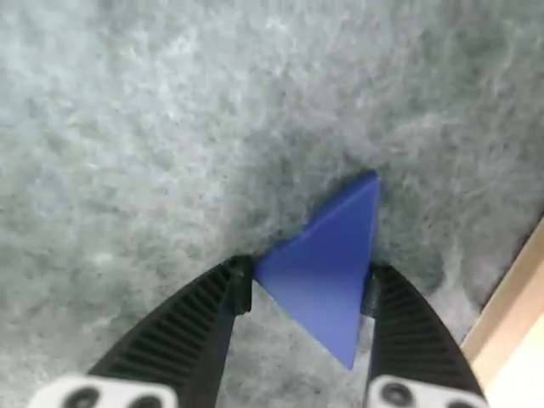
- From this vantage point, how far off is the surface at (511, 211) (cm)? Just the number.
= 10.8
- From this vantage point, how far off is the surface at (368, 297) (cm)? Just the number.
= 11.3
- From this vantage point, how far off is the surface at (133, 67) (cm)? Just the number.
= 10.0
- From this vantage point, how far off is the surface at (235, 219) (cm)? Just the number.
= 11.4
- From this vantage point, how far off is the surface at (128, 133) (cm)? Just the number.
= 10.6
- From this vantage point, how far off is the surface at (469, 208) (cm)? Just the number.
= 10.8
